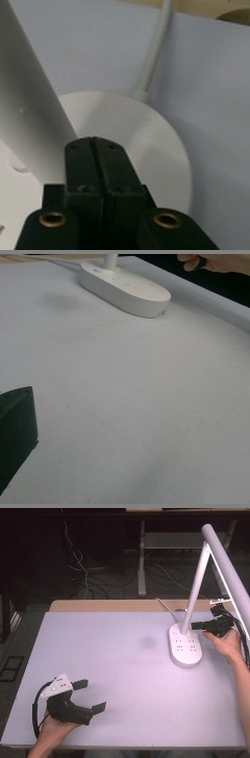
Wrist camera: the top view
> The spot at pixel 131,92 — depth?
20.0 cm
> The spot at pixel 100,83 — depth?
20.8 cm
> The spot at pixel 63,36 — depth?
23.5 cm
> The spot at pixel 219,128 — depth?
18.2 cm
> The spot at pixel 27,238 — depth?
5.9 cm
